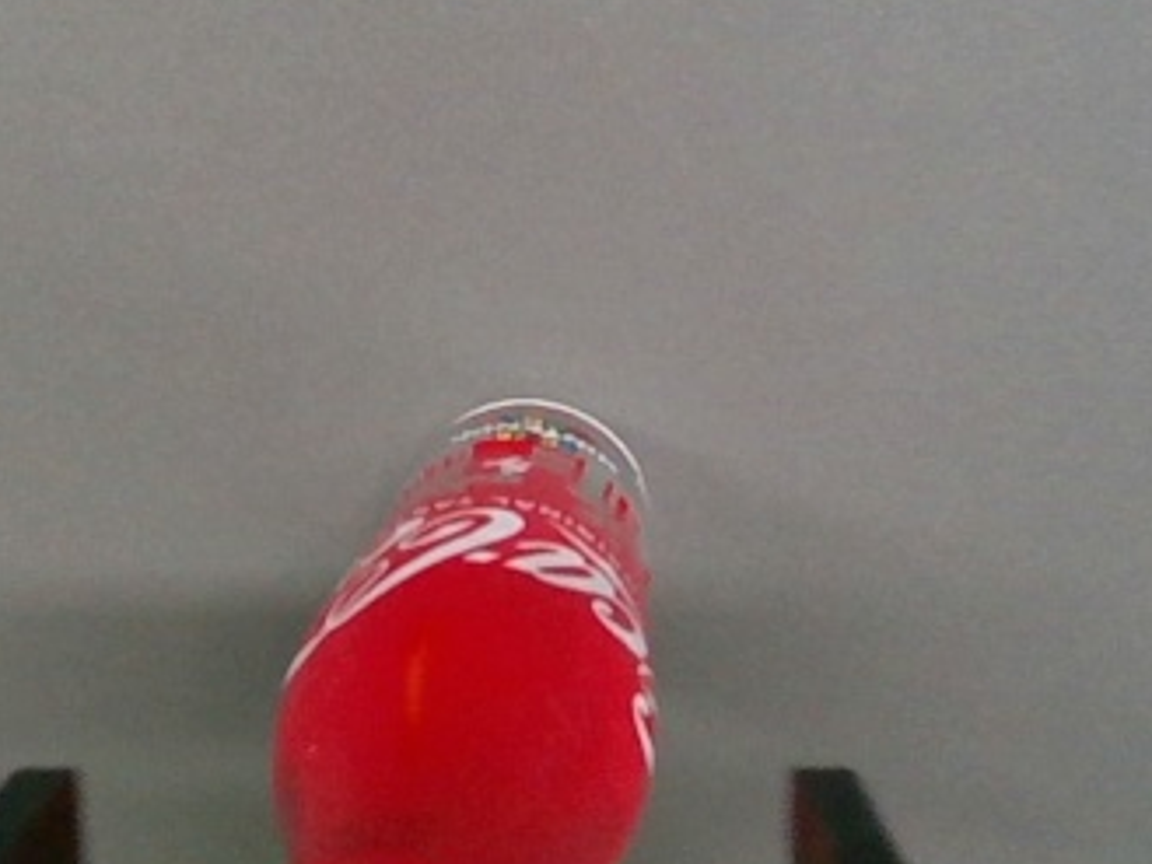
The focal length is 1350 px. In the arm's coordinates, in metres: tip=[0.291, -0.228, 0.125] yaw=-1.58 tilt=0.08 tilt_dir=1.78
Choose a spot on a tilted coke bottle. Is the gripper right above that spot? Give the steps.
Tilted coke bottle: at (460, 816)
Where the gripper would land: (417, 807)
Offset right in the picture ≈ 0.007 m
Offset up in the picture ≈ 0.005 m
Picture right, in the arm's axes = (cos(yaw), sin(yaw)) = (cos(-1.58), sin(-1.58)) = (-0.009, -1.000)
Picture up, in the arm's axes = (-sin(yaw), cos(yaw)) = (1.000, -0.009)
Move = offset right * picture right + offset up * picture up = 0.007 * (-0.009, -1.000) + 0.005 * (1.000, -0.009) = (0.005, -0.007) m
Goal = tip + move = (0.291, -0.228) + (0.005, -0.007) = (0.296, -0.235) m
Distance to move = sqrt(0.005^2 + (-0.007)^2) = 0.009 m
Lined up (within 0.02 m)? 0.009 < 0.02, so yes
